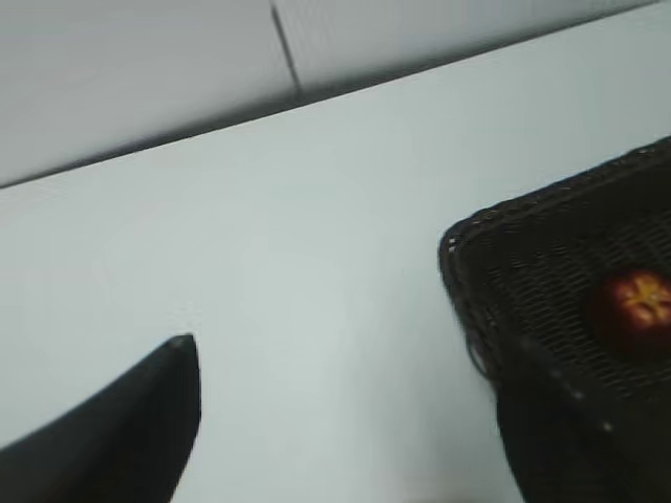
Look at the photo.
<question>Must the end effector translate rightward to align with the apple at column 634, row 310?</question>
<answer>Yes.</answer>
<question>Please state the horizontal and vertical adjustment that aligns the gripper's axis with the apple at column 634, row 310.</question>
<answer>Right: 21.9 centimetres, down: 12.0 centimetres.</answer>
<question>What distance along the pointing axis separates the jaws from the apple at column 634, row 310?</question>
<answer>24.2 centimetres.</answer>
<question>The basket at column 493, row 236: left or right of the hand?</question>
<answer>Right.</answer>
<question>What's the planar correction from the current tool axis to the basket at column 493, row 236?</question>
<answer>Right: 13.2 centimetres, down: 8.9 centimetres.</answer>
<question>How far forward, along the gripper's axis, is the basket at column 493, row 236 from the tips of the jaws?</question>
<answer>31.6 centimetres.</answer>
